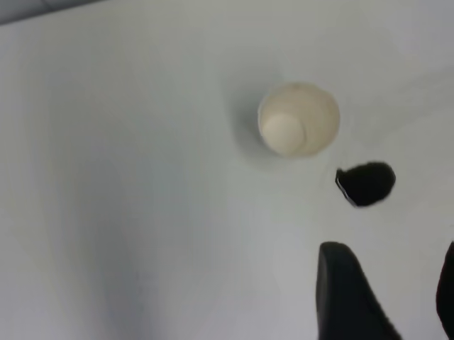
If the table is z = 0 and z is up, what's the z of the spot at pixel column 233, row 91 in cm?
Approximately 0.0 cm.
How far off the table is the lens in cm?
Approximately 56.7 cm.
